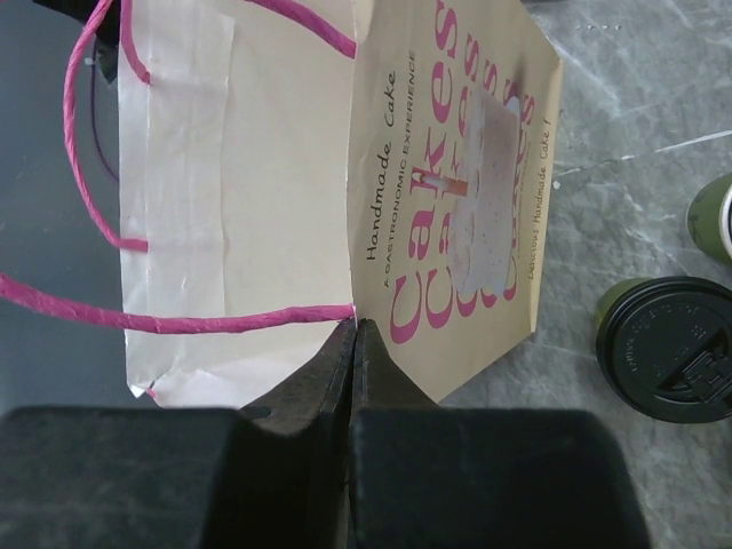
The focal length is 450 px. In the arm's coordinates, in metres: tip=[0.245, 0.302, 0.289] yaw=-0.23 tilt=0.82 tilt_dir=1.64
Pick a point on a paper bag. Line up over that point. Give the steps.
Paper bag: at (459, 77)
Where the gripper would land: (462, 262)
Error right in the picture ≈ 0.026 m
Error up in the picture ≈ 0.090 m
Picture right, in the arm's axes = (cos(yaw), sin(yaw)) = (cos(-0.23), sin(-0.23)) = (0.974, -0.228)
Picture up, in the arm's axes = (-sin(yaw), cos(yaw)) = (0.228, 0.974)
Move = error right · picture right + error up · picture up = 0.026 · (0.974, -0.228) + 0.090 · (0.228, 0.974) = (0.046, 0.082) m
New position = tip + move = (0.245, 0.302) + (0.046, 0.082) = (0.291, 0.384) m
Length of the move = √(0.046² + 0.082²) = 0.094 m
Lined up to begin with (within 0.02 m)? 0.094 ≥ 0.02, so no
